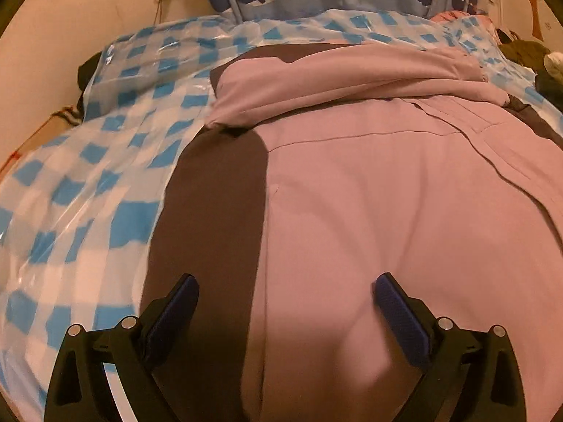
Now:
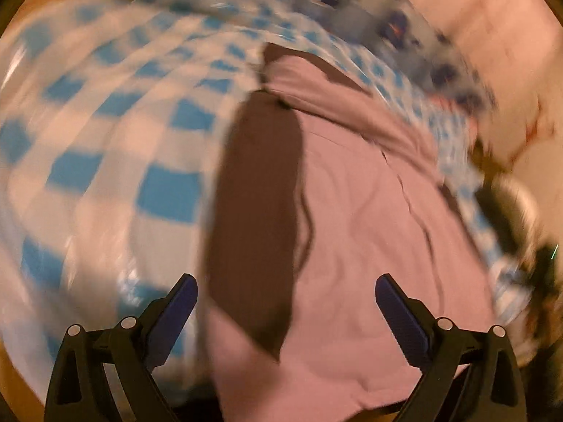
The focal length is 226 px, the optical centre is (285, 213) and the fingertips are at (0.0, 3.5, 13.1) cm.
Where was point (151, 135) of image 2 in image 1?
[96, 270]
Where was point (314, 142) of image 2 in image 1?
[282, 163]
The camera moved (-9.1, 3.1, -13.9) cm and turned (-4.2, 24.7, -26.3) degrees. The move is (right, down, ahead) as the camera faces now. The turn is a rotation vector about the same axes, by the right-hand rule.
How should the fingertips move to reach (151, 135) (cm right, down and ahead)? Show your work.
Match in image 1: (96, 270)
Lens distortion: too large to triangulate
Depth by eye ≈ 20.4 cm
Right of the camera ≈ -14.6 cm
Down from the camera ≈ -8.4 cm
Offset = (right, down, depth) − fingertips = (-14.6, -8.4, 20.4) − (0.0, 3.5, 13.1) = (-14.6, -11.9, 7.3) cm
Between the fingers? no
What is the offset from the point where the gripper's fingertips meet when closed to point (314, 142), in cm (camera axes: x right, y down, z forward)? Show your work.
Match in image 1: (282, 163)
Lens distortion: small
Corrected for the turn = (282, 163) rotated by (4.2, -24.7, 26.3) degrees = (211, 121)
Shift in x = 211 − 314 = -103 px
Pixels from centre = 211 − 285 = -74 px
Depth = (focal length × move right − pixels from centre × move ahead) ÷ shift = (226 × (-9.1) − (-74) × (-13.9)) ÷ (-103) = (-2056.6 − 1028.6) ÷ (-103) = -3085.2 ÷ (-103) = 30.0 cm
Right of the camera ≈ 4.0 cm
Down from the camera ≈ -9.7 cm
Offset = (right, down, depth) − fingertips = (4.0, -9.7, 30.0) − (0.0, 3.5, 13.1) = (4.0, -13.2, 16.9) cm
Between the fingers? no
